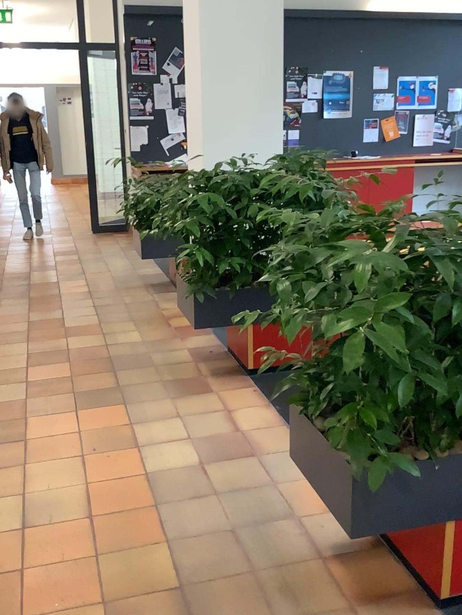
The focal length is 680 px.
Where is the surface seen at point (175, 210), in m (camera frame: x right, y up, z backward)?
(-0.32, 0.56, -3.91)

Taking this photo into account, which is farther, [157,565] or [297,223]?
[157,565]

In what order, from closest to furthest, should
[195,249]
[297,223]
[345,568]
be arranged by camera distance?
[297,223] → [345,568] → [195,249]

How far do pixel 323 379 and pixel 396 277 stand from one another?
1.43ft

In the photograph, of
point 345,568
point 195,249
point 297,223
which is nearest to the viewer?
point 297,223

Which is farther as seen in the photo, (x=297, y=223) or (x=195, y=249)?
(x=195, y=249)

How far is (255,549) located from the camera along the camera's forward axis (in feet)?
8.02

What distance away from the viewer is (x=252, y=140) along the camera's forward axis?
465 centimetres

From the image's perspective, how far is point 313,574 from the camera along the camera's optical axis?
2298 mm

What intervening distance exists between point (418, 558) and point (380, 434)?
625 mm

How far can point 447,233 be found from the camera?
1.95m

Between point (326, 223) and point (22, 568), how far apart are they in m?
1.55

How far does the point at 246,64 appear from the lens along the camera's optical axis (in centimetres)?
451

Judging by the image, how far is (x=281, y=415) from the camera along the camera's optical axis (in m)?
3.46

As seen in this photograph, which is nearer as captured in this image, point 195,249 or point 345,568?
point 345,568

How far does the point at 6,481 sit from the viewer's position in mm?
2897

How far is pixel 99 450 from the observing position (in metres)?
3.16

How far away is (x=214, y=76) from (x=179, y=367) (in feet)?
6.42

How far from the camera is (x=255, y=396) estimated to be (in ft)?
12.1

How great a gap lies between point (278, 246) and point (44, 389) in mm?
2219

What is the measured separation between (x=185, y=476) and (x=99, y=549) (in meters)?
0.57

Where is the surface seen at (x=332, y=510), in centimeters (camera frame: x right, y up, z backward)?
(30, -60, -204)

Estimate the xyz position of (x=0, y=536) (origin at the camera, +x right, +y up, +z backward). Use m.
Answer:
(-0.85, -0.84, -2.53)
